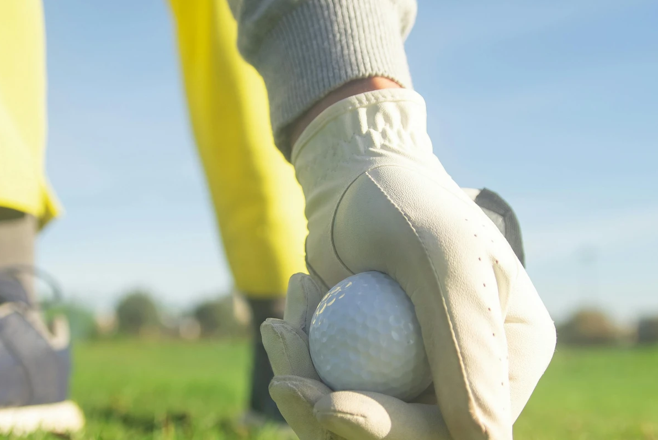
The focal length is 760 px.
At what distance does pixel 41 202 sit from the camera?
2469 millimetres

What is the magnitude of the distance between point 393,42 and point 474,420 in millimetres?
776

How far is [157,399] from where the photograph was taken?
402 cm

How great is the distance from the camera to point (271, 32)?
5.32ft

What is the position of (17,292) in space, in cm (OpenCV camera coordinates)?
(-99, 23, 239)

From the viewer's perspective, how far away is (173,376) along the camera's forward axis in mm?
7797

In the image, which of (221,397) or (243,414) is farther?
(221,397)

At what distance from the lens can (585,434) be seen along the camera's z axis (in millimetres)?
3801

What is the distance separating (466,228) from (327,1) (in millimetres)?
586

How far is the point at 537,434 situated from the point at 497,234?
2.74 metres

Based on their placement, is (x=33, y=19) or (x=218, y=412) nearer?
(x=33, y=19)

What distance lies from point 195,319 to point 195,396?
25.7 metres

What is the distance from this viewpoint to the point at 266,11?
1.60m

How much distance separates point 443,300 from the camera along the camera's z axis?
117 centimetres

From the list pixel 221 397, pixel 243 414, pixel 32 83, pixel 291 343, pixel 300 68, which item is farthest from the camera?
pixel 221 397

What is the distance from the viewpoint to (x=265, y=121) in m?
2.86

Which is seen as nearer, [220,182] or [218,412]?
[220,182]

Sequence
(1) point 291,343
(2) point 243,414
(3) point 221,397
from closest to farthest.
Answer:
1. (1) point 291,343
2. (2) point 243,414
3. (3) point 221,397

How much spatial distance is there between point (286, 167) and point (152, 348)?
2033 centimetres

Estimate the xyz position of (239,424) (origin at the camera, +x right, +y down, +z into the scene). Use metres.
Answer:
(-0.34, 0.79, 2.89)

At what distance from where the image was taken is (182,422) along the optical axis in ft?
9.57

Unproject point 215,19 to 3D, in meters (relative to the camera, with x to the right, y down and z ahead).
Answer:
(-0.42, -0.73, 2.85)

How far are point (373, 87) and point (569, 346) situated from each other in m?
31.4
